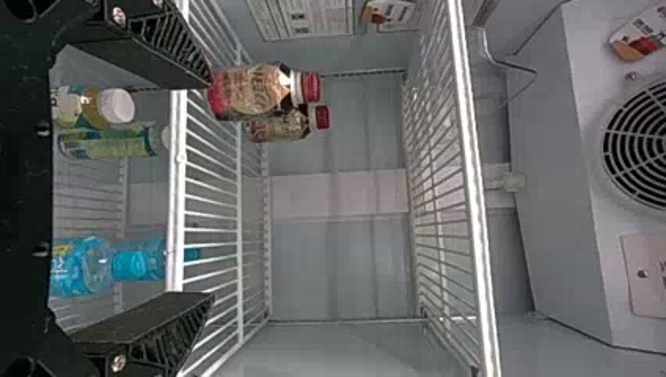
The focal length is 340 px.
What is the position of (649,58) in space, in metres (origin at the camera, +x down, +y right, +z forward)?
(-0.159, 0.385, 0.420)

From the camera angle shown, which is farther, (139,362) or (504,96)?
(504,96)

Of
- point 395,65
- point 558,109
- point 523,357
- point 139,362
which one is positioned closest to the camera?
point 139,362

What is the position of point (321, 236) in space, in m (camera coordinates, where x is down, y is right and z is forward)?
(0.095, -0.033, 0.654)

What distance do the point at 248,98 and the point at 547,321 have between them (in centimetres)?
56.5

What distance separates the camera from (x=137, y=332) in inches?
4.82

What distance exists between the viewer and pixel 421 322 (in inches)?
22.83

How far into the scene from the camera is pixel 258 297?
2.031ft

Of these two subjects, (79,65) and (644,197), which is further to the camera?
(79,65)

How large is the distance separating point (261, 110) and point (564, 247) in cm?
46.9

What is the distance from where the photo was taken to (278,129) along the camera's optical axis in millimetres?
523

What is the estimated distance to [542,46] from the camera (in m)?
0.526

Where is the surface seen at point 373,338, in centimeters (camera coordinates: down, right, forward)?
(22.6, 5.2, 50.7)

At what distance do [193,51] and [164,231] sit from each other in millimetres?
589

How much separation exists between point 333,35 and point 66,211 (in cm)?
52.3

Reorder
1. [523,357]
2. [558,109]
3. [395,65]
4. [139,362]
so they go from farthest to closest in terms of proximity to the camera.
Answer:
[395,65] → [558,109] → [523,357] → [139,362]

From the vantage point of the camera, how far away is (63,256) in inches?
12.55

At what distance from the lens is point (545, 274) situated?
0.551 meters

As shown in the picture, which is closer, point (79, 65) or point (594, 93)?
point (594, 93)

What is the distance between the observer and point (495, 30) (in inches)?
21.29

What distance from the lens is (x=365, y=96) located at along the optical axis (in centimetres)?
68.7

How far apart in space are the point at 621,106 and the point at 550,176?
0.135m

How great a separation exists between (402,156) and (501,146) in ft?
0.622
